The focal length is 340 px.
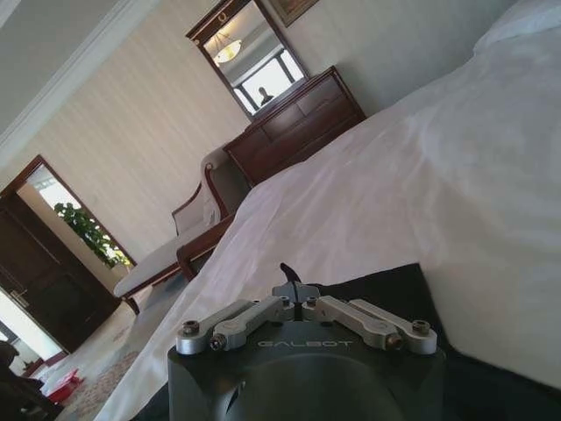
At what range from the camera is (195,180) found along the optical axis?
3.744m

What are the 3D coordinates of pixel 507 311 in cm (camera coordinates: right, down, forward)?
(18.7, 7.9, 27.6)

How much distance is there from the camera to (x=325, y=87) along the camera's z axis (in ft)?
8.853

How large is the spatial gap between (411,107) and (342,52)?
226.6cm

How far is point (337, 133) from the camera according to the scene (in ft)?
9.261

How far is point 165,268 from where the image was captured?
3.364 metres

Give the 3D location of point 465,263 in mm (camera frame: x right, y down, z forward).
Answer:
(191, 50, 345)

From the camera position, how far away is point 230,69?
319.3 centimetres

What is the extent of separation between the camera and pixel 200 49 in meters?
3.130

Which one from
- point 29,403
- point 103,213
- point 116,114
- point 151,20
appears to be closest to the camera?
point 29,403

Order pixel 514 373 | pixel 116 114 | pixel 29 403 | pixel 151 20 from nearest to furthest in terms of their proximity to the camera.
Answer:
pixel 514 373 < pixel 29 403 < pixel 151 20 < pixel 116 114

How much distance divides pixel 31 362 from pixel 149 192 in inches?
98.83

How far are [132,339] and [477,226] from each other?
127.49 inches

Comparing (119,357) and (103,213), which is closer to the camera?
(119,357)

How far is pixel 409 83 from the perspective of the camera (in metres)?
2.992

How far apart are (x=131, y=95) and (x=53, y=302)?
268.1cm

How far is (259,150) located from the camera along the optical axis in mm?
2993

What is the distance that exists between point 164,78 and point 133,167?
1.060m

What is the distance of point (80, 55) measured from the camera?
3340mm

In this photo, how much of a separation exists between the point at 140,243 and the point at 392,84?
3.305 meters

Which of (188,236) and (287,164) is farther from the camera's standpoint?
(188,236)

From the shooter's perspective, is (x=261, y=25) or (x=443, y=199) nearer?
(x=443, y=199)

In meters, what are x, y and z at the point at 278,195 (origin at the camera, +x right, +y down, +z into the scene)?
(0.006, -0.058, 1.083)
